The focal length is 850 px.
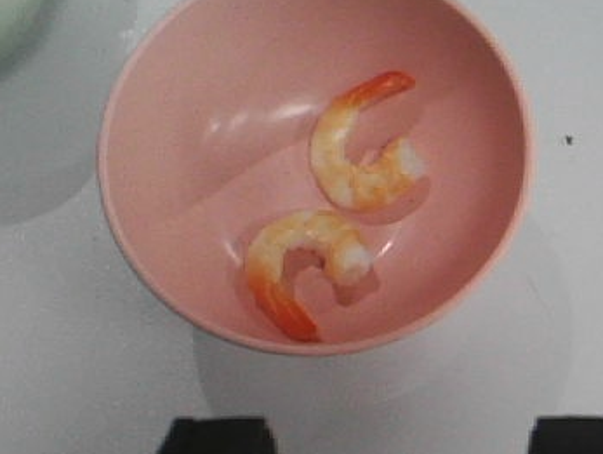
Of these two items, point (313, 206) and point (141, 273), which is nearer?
point (141, 273)

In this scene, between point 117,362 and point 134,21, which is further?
point 134,21

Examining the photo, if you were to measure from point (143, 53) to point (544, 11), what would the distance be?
0.542ft

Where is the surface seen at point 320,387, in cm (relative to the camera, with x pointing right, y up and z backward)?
(0.7, -5.7, -30.2)

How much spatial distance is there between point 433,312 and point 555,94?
0.130 metres

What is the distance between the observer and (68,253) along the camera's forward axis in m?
0.327

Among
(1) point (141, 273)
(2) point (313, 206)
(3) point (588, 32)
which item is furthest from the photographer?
(3) point (588, 32)

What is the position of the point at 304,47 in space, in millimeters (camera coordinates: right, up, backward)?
(1, 65, -313)

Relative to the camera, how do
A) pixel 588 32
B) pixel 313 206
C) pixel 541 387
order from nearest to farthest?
1. pixel 541 387
2. pixel 313 206
3. pixel 588 32

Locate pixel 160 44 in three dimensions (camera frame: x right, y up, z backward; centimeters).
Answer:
(-4.5, 5.9, -28.7)

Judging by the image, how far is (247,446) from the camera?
98 millimetres

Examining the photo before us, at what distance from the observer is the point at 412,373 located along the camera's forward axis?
11.83 inches

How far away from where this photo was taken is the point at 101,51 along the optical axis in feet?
1.166

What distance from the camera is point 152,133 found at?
29.1 cm

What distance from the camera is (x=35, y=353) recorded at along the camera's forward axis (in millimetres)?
315

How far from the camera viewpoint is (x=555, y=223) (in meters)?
0.314

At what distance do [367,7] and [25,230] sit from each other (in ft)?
0.495

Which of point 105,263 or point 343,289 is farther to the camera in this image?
point 105,263

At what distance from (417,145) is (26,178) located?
14.9 centimetres

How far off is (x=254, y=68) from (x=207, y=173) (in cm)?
4.1

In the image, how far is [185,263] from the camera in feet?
0.931

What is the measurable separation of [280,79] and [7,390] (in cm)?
14.6

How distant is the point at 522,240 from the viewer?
31.3 centimetres
